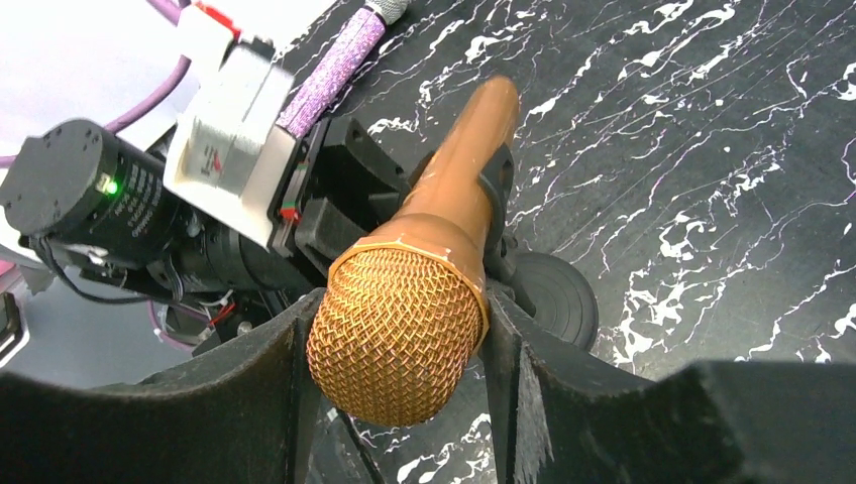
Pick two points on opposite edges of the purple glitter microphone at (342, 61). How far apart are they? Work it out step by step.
True span ≈ 4.0 cm
Endpoints: (328, 50), (354, 71)
Span in the image = √((354 − 328)² + (71 − 50)²) = 33 px
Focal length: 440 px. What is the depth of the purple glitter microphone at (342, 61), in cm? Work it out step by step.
Depth = focal length × true span / span in the image = 440 × 4.0 / 33 = 53.3 cm
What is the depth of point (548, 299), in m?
0.37
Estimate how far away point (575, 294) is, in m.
0.36
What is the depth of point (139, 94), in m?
0.60
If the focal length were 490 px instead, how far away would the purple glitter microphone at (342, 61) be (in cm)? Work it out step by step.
Depth = focal length × true span / span in the image = 490 × 4.0 / 33 = 59.4 cm
